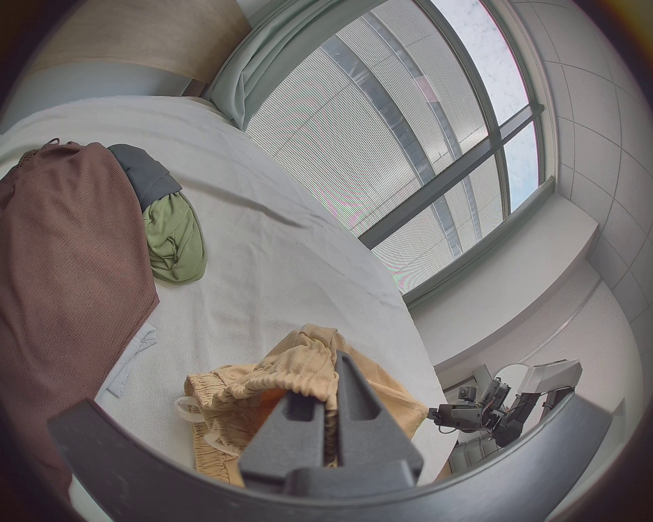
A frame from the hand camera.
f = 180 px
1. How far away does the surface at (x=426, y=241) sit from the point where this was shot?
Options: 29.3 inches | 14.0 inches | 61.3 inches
61.3 inches
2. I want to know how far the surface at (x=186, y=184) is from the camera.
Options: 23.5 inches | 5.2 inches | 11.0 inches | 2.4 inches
11.0 inches
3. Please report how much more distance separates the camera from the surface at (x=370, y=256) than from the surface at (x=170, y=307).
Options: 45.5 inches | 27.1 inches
45.5 inches
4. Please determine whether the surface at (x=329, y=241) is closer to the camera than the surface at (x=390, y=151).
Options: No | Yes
Yes
